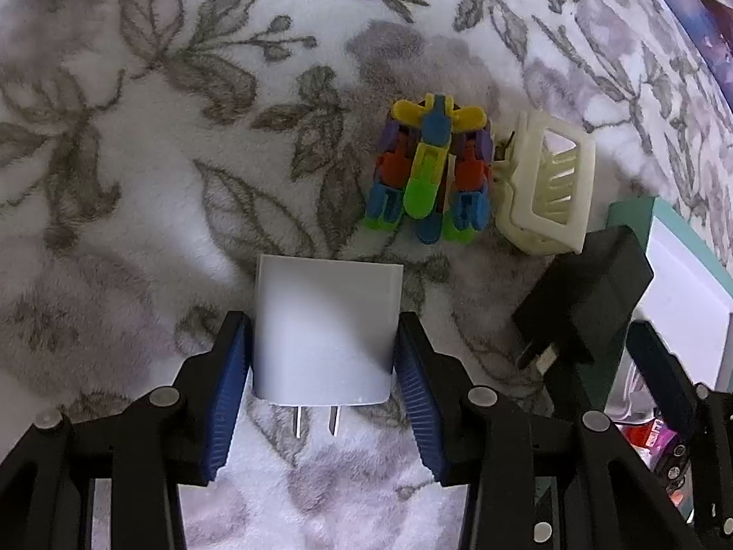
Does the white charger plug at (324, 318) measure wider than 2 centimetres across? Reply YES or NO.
YES.
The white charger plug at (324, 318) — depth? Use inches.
4.2
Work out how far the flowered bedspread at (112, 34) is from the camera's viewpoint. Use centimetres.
11.9
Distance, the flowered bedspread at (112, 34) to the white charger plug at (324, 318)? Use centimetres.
12.2
